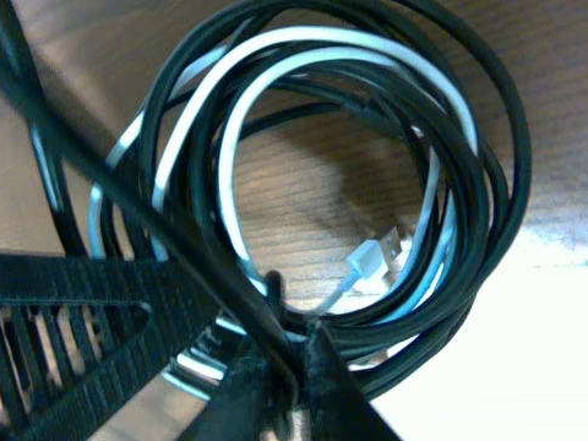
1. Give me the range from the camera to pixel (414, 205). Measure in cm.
15.3 cm
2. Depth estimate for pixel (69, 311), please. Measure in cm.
7.7 cm
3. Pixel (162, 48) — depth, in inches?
7.6 in
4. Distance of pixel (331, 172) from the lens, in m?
0.165 m
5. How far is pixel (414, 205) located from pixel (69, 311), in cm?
12.0 cm
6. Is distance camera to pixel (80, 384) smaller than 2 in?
no
